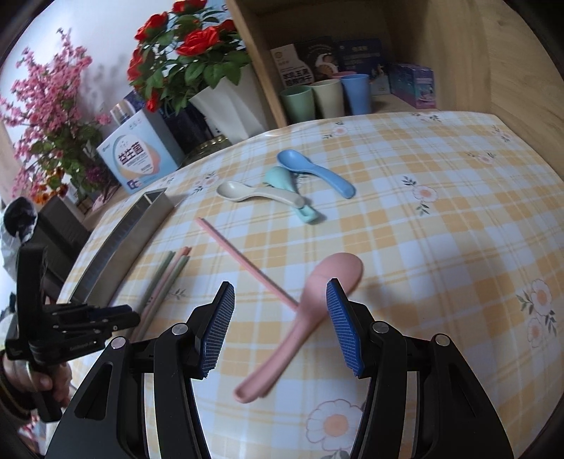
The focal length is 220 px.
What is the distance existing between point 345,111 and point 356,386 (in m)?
0.535

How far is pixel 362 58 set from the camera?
467 mm

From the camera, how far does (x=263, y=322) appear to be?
0.564 feet

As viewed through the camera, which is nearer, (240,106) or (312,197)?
(312,197)

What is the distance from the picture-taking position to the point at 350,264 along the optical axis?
6.94 inches

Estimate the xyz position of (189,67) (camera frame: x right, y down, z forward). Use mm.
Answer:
(-163, -305, 287)

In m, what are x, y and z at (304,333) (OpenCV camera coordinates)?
(0.020, 0.076, 0.154)

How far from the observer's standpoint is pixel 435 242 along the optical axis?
0.160 meters

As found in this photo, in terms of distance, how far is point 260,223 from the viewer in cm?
25.8

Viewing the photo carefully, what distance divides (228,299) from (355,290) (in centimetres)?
10.6

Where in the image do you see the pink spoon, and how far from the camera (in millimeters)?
(306, 317), 162 millimeters

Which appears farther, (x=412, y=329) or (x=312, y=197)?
(x=312, y=197)

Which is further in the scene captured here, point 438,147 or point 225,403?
point 438,147

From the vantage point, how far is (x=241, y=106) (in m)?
0.396

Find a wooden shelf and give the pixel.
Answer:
(458, 53)

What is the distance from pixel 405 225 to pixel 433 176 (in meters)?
0.098

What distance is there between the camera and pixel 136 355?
61mm

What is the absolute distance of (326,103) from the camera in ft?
1.366

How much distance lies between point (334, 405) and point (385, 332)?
0.277 feet
